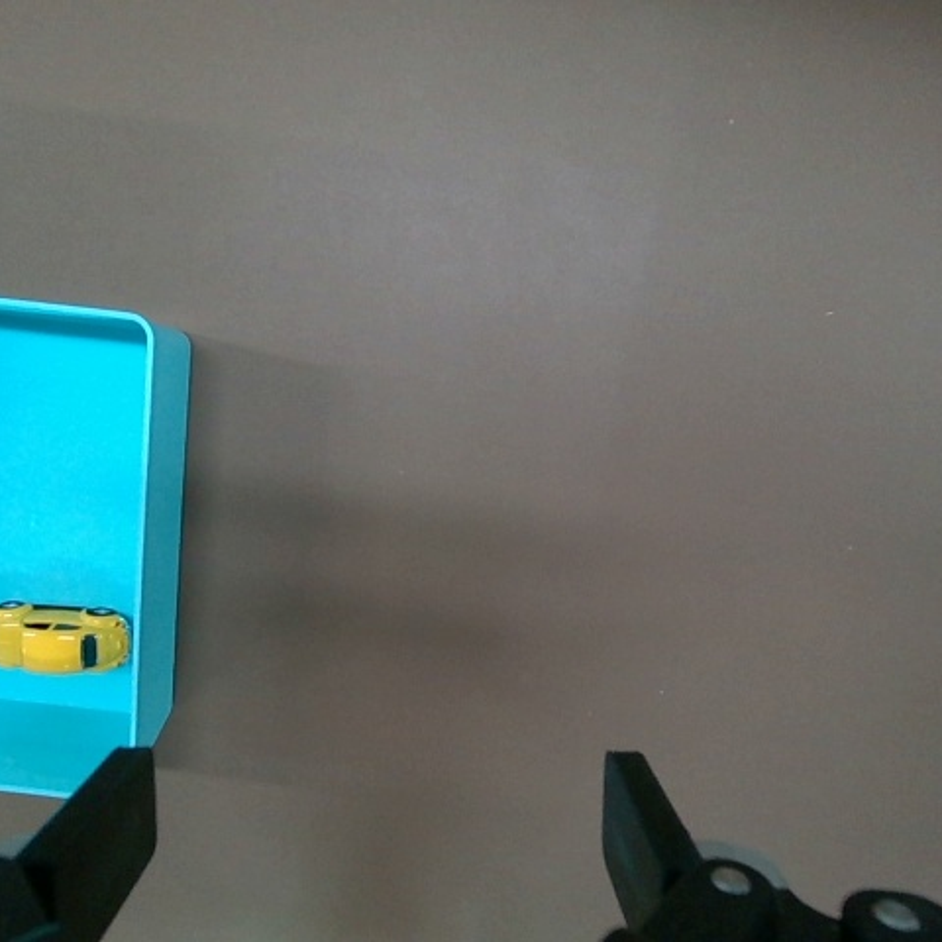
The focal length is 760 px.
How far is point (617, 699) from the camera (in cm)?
59.1
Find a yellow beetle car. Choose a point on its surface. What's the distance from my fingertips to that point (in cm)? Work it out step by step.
Where the fingertips would meet: at (382, 767), depth ≈ 16.4 cm
Yellow beetle car: at (42, 638), depth ≈ 54.1 cm
Forward = object depth − fingertip depth = 54.1 − 16.4 = 37.7 cm
Right of the fingertips ≈ -26.7 cm
Down from the fingertips ≈ 5.2 cm
Distance = √(forward² + right² + down²) = √(37.7² + (-26.7)² + 5.2²) = 46.5 cm
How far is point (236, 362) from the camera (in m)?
0.546
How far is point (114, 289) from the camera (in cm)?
53.7
